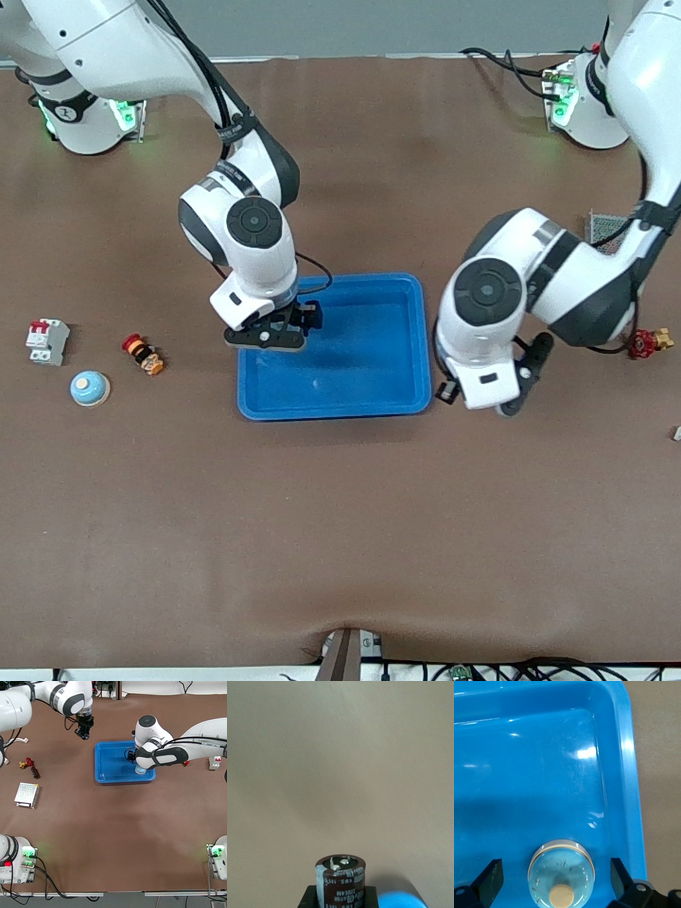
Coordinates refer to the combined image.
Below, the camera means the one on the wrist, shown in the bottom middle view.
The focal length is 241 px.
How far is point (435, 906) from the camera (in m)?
0.280
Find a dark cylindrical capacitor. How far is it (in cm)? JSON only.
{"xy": [341, 899], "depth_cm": 13.4}
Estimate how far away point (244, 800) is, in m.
0.295
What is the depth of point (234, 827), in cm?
30.0
